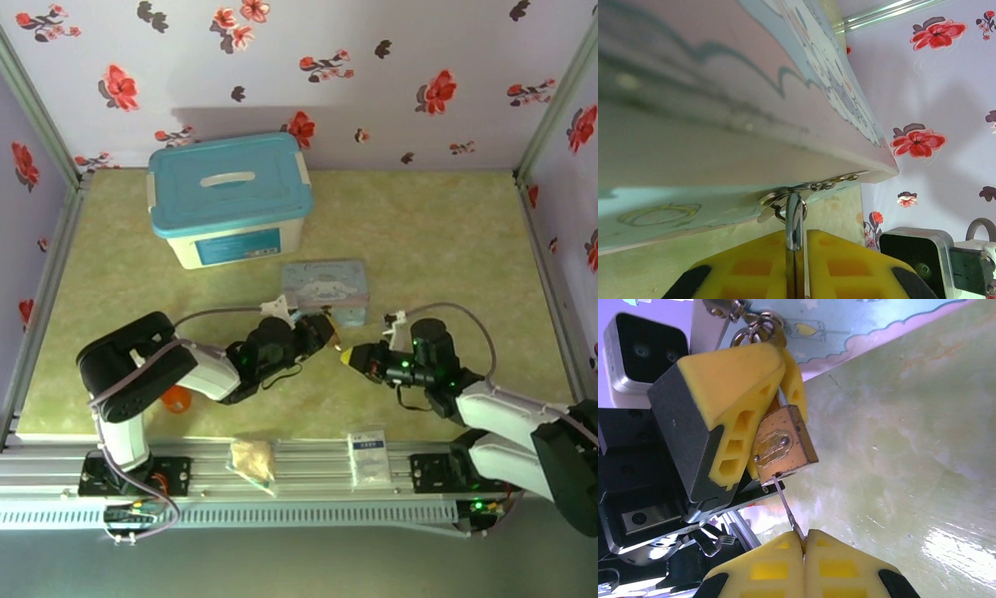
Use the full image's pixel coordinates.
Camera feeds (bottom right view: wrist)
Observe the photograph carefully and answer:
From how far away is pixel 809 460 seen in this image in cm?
9.2

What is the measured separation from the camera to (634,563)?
0.187 metres

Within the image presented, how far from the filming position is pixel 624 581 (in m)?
0.195

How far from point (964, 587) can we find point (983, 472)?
0.176 feet

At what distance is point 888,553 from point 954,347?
12.0cm

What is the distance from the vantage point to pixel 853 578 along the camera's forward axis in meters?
0.060

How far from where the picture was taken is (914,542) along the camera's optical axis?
0.133 m

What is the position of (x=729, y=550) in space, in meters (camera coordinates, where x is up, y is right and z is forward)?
(-0.189, -0.127, 0.448)

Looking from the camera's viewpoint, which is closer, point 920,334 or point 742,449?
point 742,449

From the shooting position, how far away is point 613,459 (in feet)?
0.367

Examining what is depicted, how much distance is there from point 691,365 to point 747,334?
32mm

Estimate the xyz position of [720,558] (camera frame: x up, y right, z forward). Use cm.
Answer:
(-20.0, -14.3, 43.7)

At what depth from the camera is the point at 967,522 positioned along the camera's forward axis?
108 millimetres

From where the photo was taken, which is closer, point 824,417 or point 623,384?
point 623,384

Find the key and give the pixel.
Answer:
(787, 507)

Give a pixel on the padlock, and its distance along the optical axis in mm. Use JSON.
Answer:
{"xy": [783, 444], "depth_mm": 97}

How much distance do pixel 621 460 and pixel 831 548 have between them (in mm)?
105

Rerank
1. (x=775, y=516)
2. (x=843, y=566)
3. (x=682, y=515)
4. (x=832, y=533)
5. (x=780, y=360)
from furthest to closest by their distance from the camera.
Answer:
(x=775, y=516)
(x=832, y=533)
(x=682, y=515)
(x=780, y=360)
(x=843, y=566)

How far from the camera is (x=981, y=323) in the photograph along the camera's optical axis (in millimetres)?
102
